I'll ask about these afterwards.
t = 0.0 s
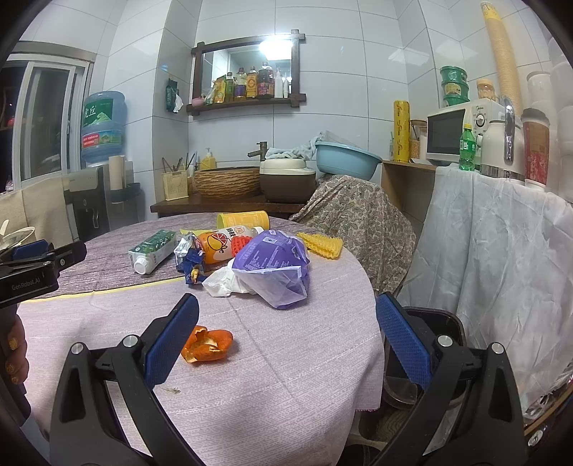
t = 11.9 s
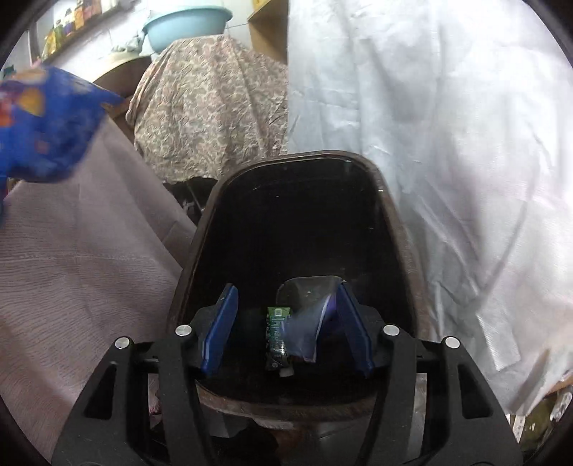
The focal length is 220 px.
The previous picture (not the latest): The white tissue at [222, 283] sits thirty-two centimetres from the camera.
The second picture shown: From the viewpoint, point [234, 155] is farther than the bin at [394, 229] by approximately fifty-five centimetres.
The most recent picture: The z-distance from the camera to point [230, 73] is fifty-five centimetres.
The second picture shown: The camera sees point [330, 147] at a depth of forty centimetres.
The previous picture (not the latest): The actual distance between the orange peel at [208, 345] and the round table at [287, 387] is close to nine centimetres.
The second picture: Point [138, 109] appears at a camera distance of fifty-one centimetres.
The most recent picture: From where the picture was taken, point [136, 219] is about twenty-two centimetres away.
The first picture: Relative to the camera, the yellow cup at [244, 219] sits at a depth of forty-eight centimetres.
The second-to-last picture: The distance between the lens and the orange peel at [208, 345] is nineteen centimetres.
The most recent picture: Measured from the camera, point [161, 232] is thirty-one centimetres away.
